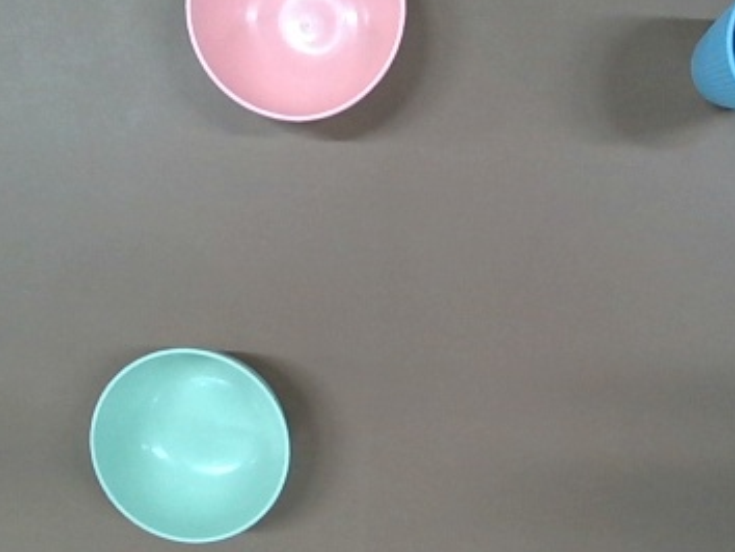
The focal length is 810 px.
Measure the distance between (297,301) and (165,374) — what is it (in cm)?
10.7

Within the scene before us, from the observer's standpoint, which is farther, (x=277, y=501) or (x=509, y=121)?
(x=277, y=501)

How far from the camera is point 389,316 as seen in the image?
0.57 metres

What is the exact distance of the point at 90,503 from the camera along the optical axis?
606 millimetres

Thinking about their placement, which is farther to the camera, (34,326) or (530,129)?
(34,326)

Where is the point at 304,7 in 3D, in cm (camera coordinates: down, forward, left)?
(-17.8, 53.7, 4.2)

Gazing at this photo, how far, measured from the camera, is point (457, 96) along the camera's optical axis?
0.55 metres

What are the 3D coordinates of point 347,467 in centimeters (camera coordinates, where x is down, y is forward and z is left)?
(14.1, 58.5, 1.4)

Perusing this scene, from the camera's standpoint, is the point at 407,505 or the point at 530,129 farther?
the point at 407,505

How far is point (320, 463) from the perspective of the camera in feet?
1.93

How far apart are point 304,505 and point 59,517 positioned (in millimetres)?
188

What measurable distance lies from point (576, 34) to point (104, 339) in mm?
394

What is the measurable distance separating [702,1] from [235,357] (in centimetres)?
40.2

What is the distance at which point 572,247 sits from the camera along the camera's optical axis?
0.55 m

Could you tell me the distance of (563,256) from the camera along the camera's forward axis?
553mm

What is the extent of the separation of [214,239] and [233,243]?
1.4 cm

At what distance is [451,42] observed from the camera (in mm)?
542

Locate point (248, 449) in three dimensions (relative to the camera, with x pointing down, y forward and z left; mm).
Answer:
(126, 583, 86)

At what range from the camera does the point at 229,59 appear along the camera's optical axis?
0.52 meters

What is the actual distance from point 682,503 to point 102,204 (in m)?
0.47

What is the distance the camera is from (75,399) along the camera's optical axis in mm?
597
